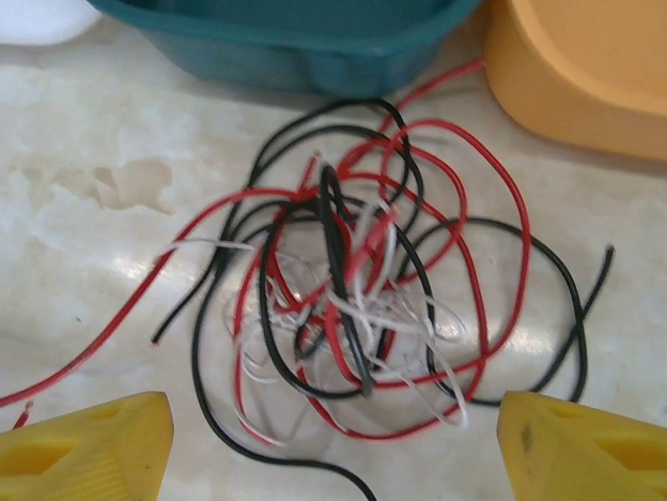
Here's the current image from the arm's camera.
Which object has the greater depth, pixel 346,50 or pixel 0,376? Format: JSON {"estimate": "pixel 0,376"}
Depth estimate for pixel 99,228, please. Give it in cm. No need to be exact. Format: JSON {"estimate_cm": 20}
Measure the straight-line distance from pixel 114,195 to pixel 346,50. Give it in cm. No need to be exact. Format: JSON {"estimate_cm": 14}
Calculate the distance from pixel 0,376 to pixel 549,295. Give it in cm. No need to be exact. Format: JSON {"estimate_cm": 26}
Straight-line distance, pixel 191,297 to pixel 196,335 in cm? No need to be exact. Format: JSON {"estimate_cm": 2}
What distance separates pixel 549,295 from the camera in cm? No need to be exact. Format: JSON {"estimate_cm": 19}
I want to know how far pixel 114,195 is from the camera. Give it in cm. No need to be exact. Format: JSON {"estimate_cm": 21}
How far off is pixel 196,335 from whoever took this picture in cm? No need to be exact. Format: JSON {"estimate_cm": 20}
